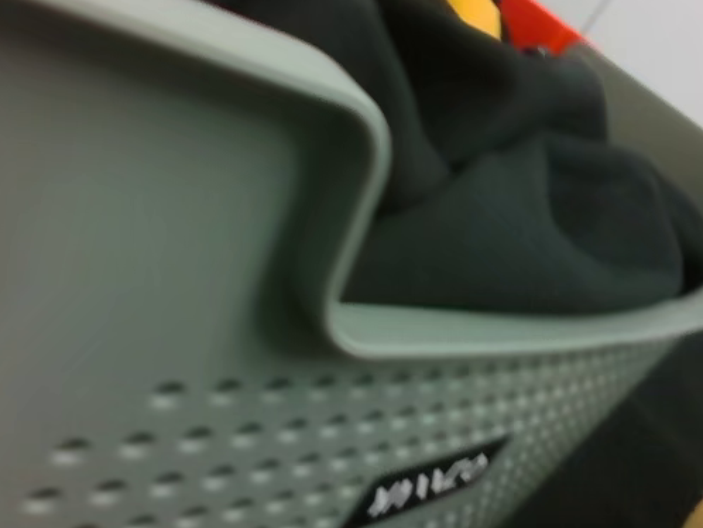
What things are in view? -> A grey-green plastic basket with small holes, dark fabric inside it, a black label with light lettering, and bits of something orange-red and yellow near the top.
Distance of the box at (140, 349) from the lens (cm)? No need to be exact. -> approximately 11 centimetres
For point (556, 168) and point (336, 274), whose distance to the camera is larger? -> point (556, 168)
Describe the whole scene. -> A grey-green plastic basket fills much of the view, seen close up and at a tilt, with rows of small holes and a black label on its side. Dark, crumpled fabric lies inside it, behind a dip in the rim. Near the top are patches of yellow and orange-red, with a pale surface in the top right corner.
How much distance separates the camera from point (122, 283) (cm)? No need to be exact. -> approximately 10 centimetres
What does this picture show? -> It shows a blurry close-up of a grey-green plastic basket holding dark, crumpled fabric.
